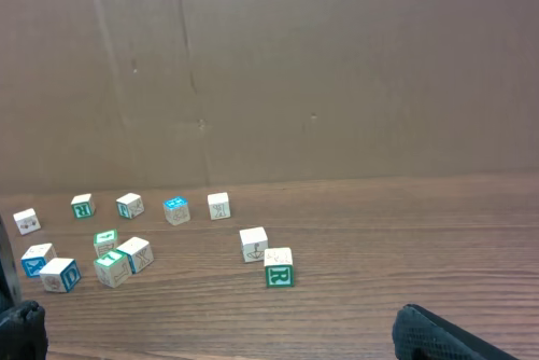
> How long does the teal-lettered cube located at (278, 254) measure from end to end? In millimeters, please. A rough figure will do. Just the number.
42
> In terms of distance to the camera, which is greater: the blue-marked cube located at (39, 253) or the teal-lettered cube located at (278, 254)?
blue-marked cube
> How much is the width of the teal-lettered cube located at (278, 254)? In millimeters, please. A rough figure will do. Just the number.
30
